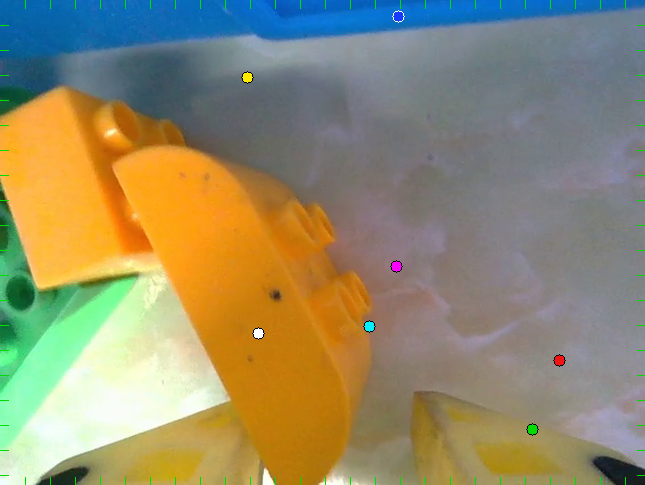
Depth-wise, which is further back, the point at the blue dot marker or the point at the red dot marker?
The point at the red dot marker
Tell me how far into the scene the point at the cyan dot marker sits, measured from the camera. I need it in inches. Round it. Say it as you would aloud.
Four inches
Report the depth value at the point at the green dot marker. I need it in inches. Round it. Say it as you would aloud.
Three inches
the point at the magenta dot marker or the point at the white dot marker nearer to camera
The point at the white dot marker
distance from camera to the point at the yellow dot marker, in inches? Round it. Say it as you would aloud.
Four inches
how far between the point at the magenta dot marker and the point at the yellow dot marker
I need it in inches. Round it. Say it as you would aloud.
Two inches
